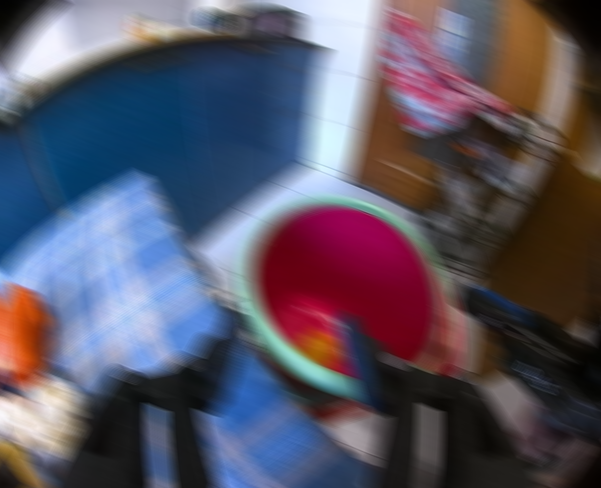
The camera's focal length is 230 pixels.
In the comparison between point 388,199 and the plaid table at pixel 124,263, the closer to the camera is the plaid table at pixel 124,263.
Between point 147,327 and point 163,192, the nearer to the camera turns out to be point 147,327.
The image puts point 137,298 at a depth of 6.7 inches.
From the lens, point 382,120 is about 37.6 inches away.
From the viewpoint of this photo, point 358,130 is 42.3 inches away.
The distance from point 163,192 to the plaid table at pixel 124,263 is 21.5 inches.
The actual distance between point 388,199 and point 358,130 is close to 16.8 inches.
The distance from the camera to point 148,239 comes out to 8.4 inches.
